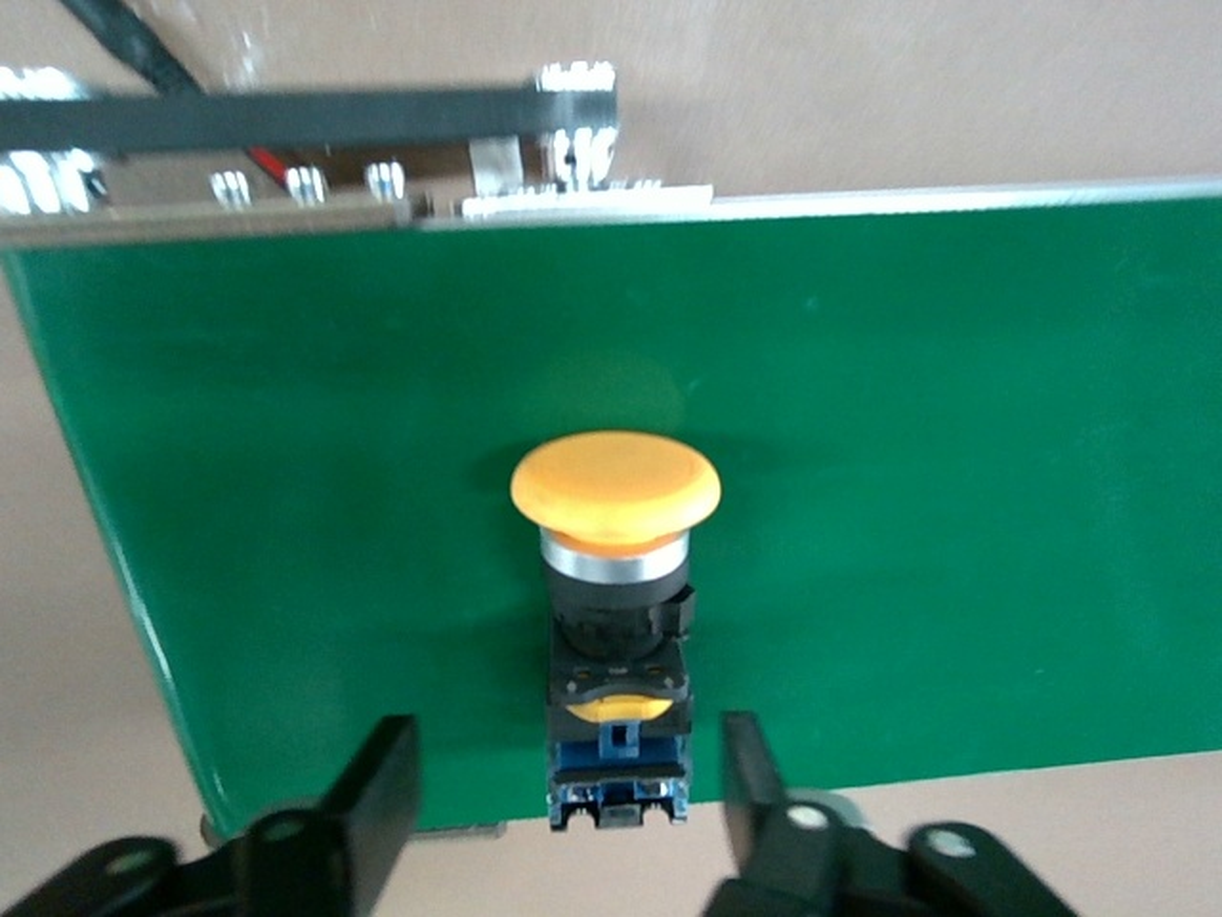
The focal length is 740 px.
<question>How far does the yellow-capped button located at (613, 491) lie from the point of view of this shot? A rough figure will do.</question>
<answer>Maybe 14 cm.</answer>
<question>Okay, and how long is the yellow-capped button located at (613, 491)? A rough figure will do.</question>
<answer>I'd put the yellow-capped button located at (613, 491) at 4 cm.</answer>
